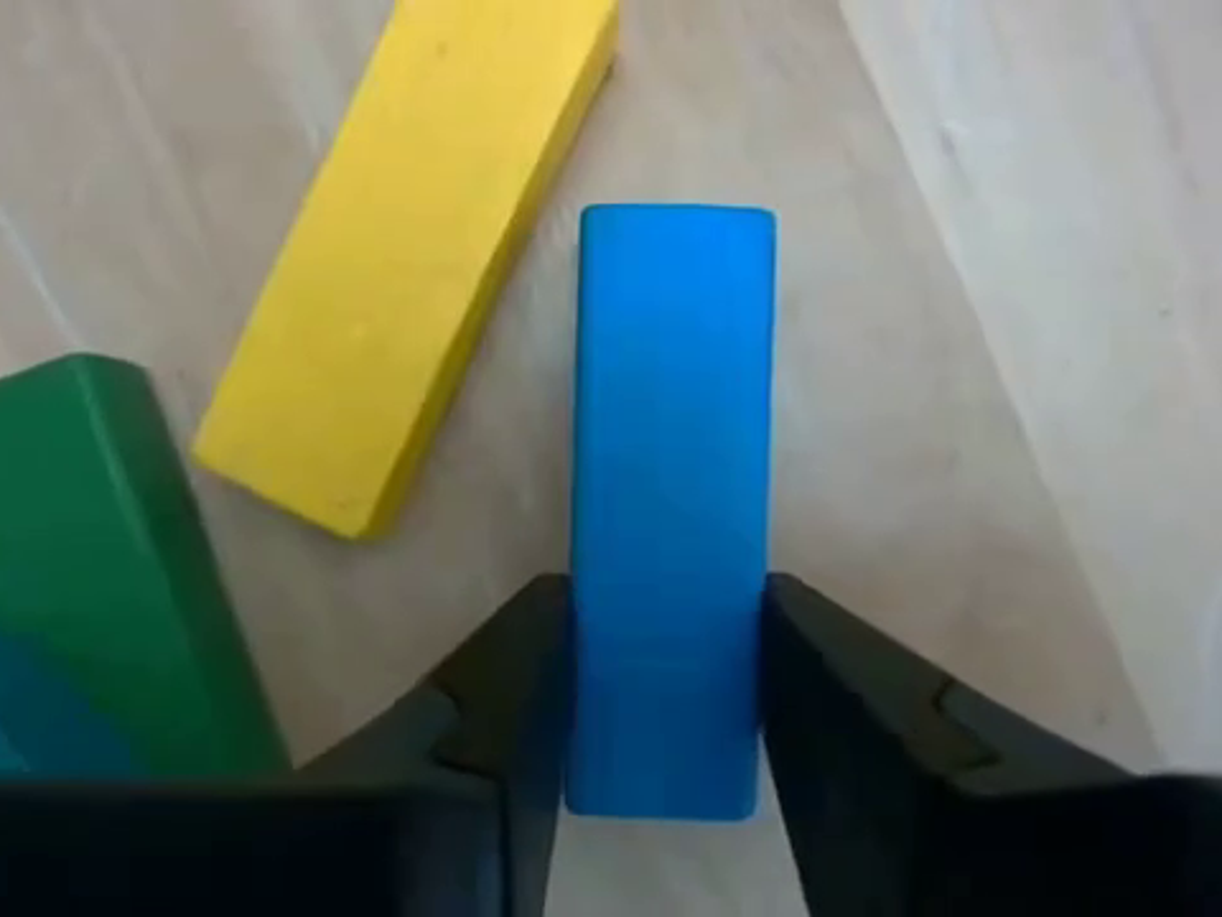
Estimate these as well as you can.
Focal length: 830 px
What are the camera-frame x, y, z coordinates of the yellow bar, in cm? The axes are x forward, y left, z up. 9.9, 1.2, 4.7
